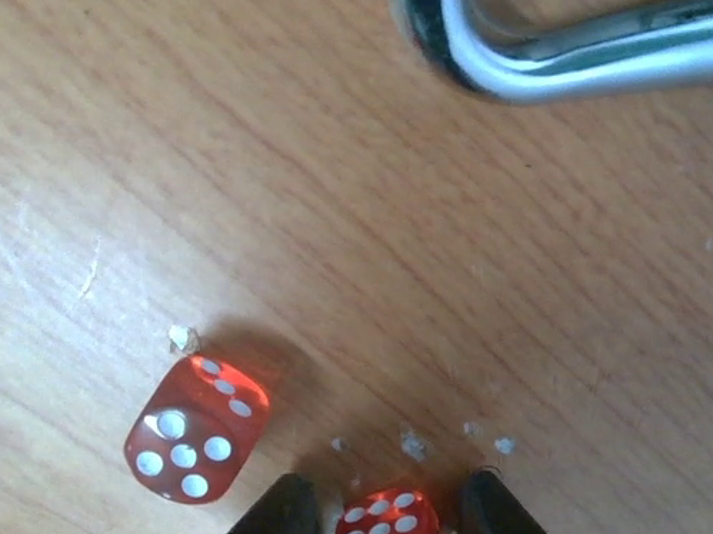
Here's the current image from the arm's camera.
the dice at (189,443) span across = 1.5 cm
